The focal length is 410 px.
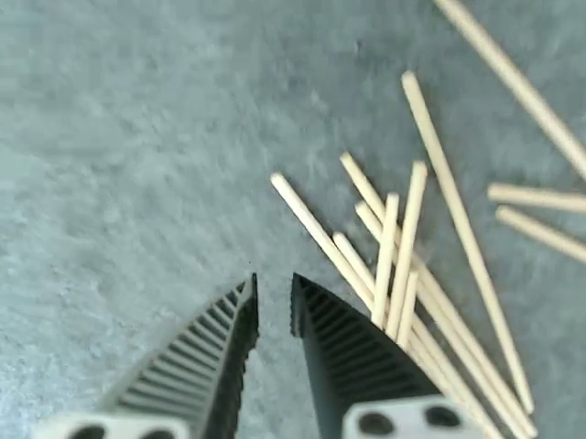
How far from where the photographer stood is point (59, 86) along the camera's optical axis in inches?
6.63

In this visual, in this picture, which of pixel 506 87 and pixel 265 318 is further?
pixel 265 318

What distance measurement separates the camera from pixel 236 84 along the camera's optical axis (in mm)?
170

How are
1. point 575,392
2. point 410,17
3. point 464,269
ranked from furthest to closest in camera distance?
point 575,392
point 464,269
point 410,17

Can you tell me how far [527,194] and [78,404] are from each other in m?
0.244

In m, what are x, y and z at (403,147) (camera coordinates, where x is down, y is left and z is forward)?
(-0.031, -0.048, 0.179)

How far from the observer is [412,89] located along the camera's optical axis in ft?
0.560

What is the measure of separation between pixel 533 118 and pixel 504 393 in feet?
0.456

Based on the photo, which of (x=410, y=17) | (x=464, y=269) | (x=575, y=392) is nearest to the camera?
(x=410, y=17)

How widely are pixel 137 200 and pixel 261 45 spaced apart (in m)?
0.085

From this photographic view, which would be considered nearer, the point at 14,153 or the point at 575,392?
the point at 14,153

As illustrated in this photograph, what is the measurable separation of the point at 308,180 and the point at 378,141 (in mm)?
35

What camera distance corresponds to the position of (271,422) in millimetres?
225

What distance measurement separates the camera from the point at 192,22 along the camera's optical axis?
16.3 cm

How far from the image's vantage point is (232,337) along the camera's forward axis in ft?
0.326

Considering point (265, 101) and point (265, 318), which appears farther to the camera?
point (265, 318)

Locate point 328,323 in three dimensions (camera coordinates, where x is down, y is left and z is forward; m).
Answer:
(0.026, -0.009, 0.106)

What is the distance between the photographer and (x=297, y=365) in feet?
0.698

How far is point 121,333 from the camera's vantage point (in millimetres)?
204

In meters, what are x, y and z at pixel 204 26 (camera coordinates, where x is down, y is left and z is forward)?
(-0.077, 0.034, 0.164)

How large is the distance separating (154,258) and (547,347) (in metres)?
0.201

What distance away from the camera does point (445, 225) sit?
0.622 feet

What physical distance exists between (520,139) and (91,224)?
19.2cm
